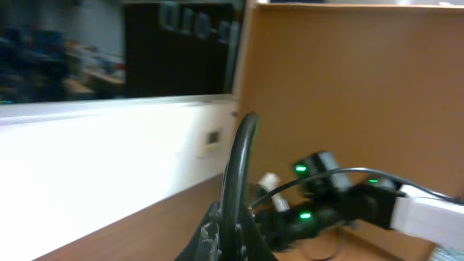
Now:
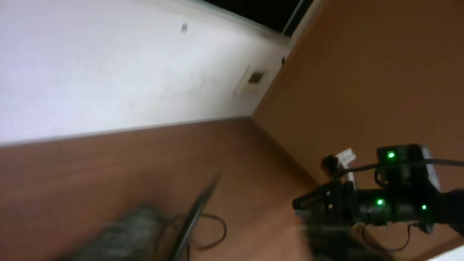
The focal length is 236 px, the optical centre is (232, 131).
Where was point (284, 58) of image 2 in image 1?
[234, 112]
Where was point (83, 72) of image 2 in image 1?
[44, 190]
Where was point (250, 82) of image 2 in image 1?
[209, 143]
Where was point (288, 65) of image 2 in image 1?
[240, 116]
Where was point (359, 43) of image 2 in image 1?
[286, 80]
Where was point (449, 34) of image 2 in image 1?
[344, 52]
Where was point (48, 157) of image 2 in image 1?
out of view
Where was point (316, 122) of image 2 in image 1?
[281, 156]
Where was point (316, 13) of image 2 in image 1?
[244, 69]
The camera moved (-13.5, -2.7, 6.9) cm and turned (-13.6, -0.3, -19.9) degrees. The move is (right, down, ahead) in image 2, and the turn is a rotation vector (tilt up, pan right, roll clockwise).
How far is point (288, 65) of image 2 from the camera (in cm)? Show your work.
Same point in image 1: (240, 116)
Lens distortion: small
With the camera's turn undone = (240, 116) rotated by (13.6, 0.3, 19.9) degrees = (256, 63)
Parallax in x = 256 - 288 = -32 px
Pixels from centre = 256 - 232 = 24 px
Depth = (focal length × move right - pixels from centre × move ahead) / parallax = (236 × (-13.5) - 24 × 6.9) / (-32) = (-3186 - 165.6) / (-32) = -3351.6 / (-32) = 104.7 cm
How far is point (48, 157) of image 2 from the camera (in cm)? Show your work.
Same point in image 1: out of view, so can't triangulate
Depth ≈ 51.9 cm
